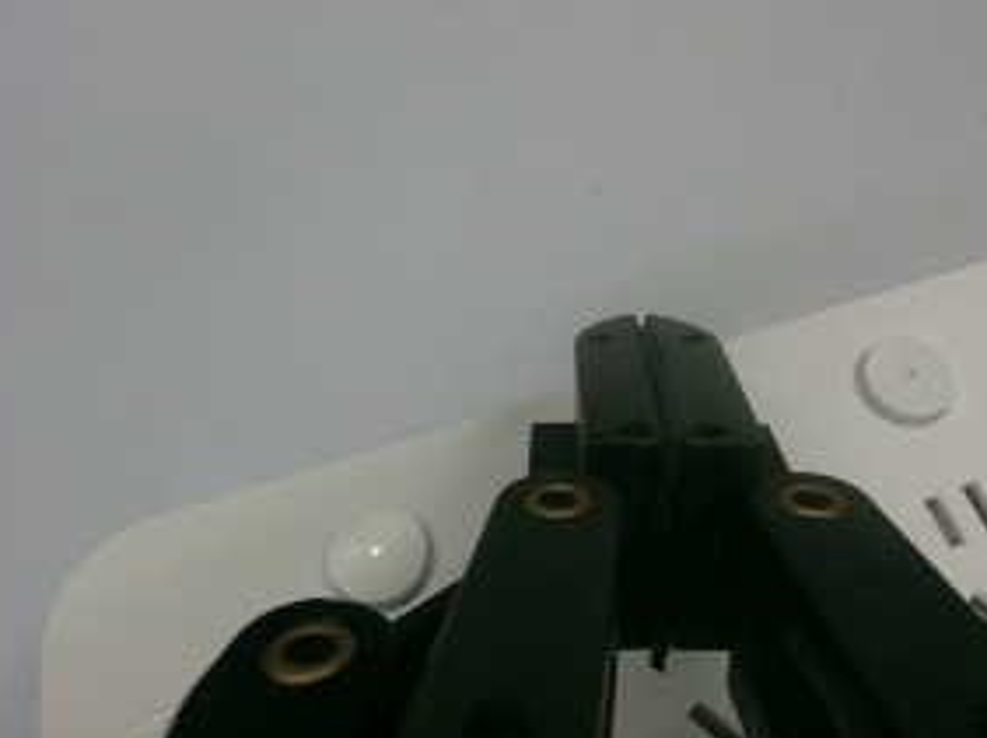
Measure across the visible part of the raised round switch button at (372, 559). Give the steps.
Actual size ≈ 1.4 cm
Edge pixels: (327, 559), (428, 559)
Apparent size = 428 - 327 = 101 px
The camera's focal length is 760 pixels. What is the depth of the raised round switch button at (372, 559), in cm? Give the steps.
Distance from the camera = focal length * actual size / apparent size = 760 * 1.4 / 101 = 10.5 cm
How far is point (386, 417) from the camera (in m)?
0.15
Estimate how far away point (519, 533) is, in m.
0.07
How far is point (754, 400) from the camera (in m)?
0.12
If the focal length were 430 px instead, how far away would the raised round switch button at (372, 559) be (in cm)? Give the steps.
Distance from the camera = focal length * actual size / apparent size = 430 * 1.4 / 101 = 6.0 cm
